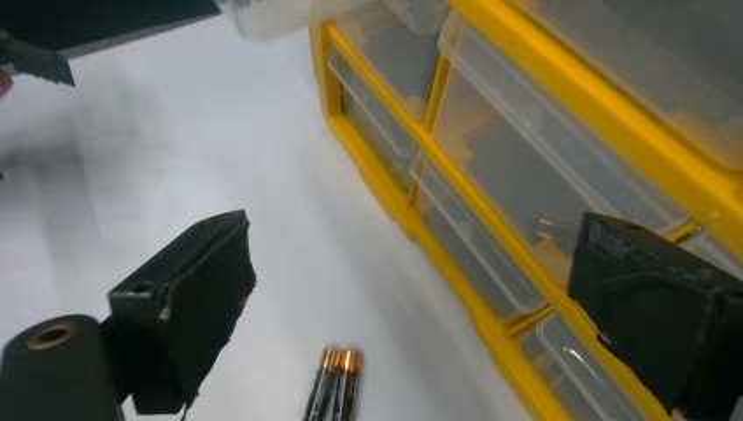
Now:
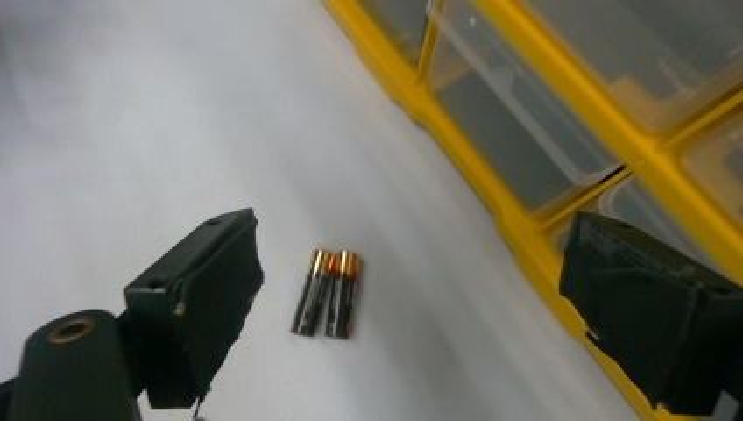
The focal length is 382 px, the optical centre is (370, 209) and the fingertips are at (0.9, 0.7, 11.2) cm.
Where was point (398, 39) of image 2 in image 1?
[392, 169]
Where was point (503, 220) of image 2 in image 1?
[478, 325]
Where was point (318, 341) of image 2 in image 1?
out of view
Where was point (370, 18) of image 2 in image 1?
[371, 149]
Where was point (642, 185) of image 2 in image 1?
[561, 320]
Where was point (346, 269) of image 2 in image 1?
[349, 366]
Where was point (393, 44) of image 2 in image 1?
[388, 173]
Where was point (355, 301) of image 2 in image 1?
[356, 394]
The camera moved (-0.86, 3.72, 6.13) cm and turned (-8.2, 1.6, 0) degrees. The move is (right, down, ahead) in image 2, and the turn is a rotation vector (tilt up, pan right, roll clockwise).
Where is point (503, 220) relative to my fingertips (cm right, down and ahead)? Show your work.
Same point in image 1: (478, 325)
Lens distortion: small
Without the rotation = (478, 325) rotated by (8.2, -1.6, 0) degrees = (463, 267)
Disparity in y = 267 - 220 = 47 px
Pixels from centre = 267 - 209 = 58 px
Depth = (focal length × move down - pixels from centre × move ahead) / disparity = (382 × 3.72 - 58 × 6.13) / 47 = (1421.04 - 355.54) / 47 = 1065.5 / 47 = 22.7 cm
Right of the camera = (x - centre x) × depth / focal length = (503 - 370) × 22.7 / 382 = 7.9 cm
Down from the camera = (y - centre y) × depth / focal length = (220 - 209) × 22.7 / 382 = 0.7 cm
Offset = (right, down, depth) - fingertips = (7.9, 0.7, 22.7) - (0.9, 0.7, 11.2) = (7.0, 0.0, 11.5) cm
Between the fingers? no
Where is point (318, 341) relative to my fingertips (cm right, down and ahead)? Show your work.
Same point in image 1: out of view, so can't triangulate
Depth by eye ≈ 22.0 cm
Right of the camera = (x - centre x) × depth / focal length = (318 - 370) × 22.0 / 382 = -3.0 cm
Down from the camera = (y - centre y) × depth / focal length = (341 - 209) × 22.0 / 382 = 7.6 cm
Offset = (right, down, depth) - fingertips = (-3.0, 7.6, 22.0) - (0.9, 0.7, 11.2) = (-3.9, 6.9, 10.8) cm
Between the fingers? no
